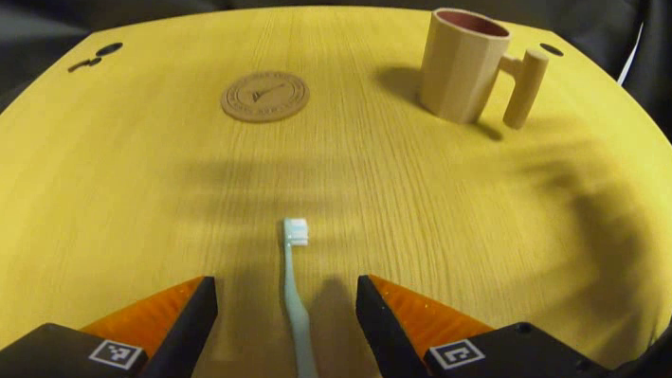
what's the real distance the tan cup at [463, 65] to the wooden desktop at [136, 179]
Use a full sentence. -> As the crow flies, the tan cup at [463, 65] to the wooden desktop at [136, 179] is 0.307 m.
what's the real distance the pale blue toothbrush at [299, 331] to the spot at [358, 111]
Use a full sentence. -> As the crow flies, the pale blue toothbrush at [299, 331] to the spot at [358, 111] is 0.231 m.
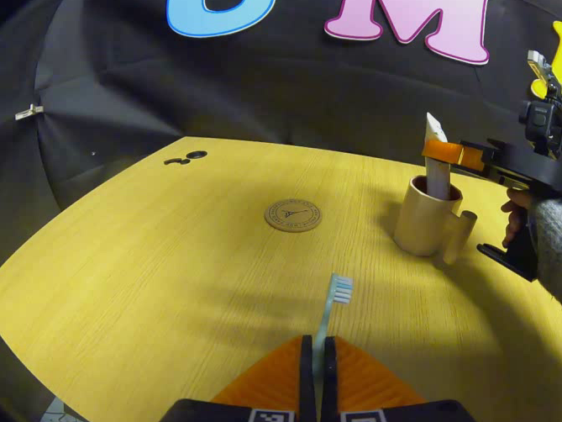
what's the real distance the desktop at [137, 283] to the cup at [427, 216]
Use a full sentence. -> As the crow flies, the desktop at [137, 283] to the cup at [427, 216] is 0.394 m.
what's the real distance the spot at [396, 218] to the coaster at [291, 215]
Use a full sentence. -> As the crow flies, the spot at [396, 218] to the coaster at [291, 215] is 0.183 m.
